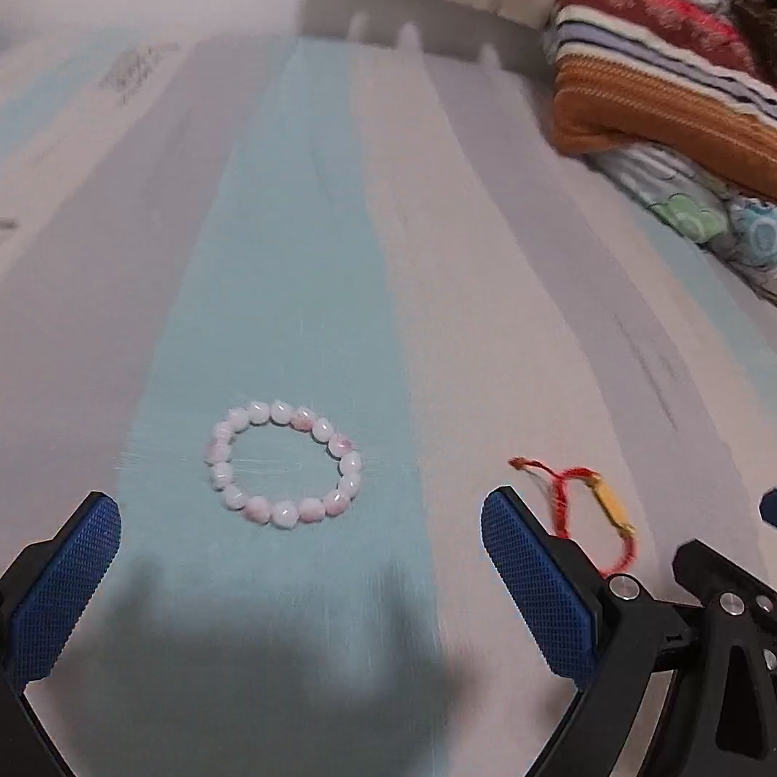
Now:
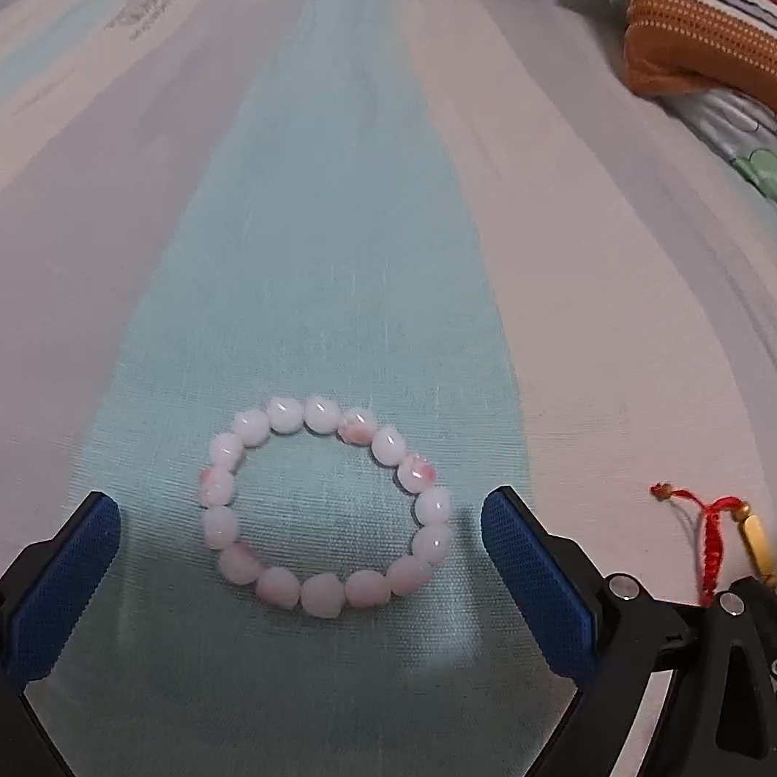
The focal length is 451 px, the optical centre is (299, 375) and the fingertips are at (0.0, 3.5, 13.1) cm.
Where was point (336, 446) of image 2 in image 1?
[290, 432]
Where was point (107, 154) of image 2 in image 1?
[116, 223]
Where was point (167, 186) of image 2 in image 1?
[167, 253]
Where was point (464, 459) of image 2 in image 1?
[372, 438]
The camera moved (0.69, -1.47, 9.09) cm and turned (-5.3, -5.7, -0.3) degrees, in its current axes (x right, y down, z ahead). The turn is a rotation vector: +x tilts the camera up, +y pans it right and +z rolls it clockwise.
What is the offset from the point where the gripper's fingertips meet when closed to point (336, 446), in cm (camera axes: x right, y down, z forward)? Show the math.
In image 1: (290, 432)
Lens distortion: small
With the camera's turn undone = (290, 432) rotated by (5.3, 5.7, 0.3) degrees = (335, 390)
Parallax in y = 390 - 446 = -56 px
Pixels from centre = 390 - 375 = 15 px
Depth = (focal length · move down - pixels from centre · move ahead) / parallax = (451 · (-1.47) - 15 · 9.09) / (-56) = (-662.97 - 136.35) / (-56) = -799.32 / (-56) = 14.3 cm
Right of the camera = (x - centre x) · depth / focal length = (336 - 299) · 14.3 / 451 = 1.2 cm
Down from the camera = (y - centre y) · depth / focal length = (446 - 375) · 14.3 / 451 = 2.3 cm
From the fingertips = (right, down, depth) - fingertips = (1.2, 2.3, 14.3) - (0.0, 3.5, 13.1) = (1.2, -1.2, 1.2) cm
Is that point where the fingertips would close? no
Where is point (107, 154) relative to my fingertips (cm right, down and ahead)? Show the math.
In image 1: (116, 223)
Lens distortion: too large to triangulate
Estimated depth ≈ 25.0 cm
Right of the camera ≈ -12.5 cm
Down from the camera ≈ -14.4 cm
From the fingertips = (right, down, depth) - fingertips = (-12.5, -14.4, 25.0) - (0.0, 3.5, 13.1) = (-12.5, -17.9, 11.9) cm
Is that point where the fingertips would close? no
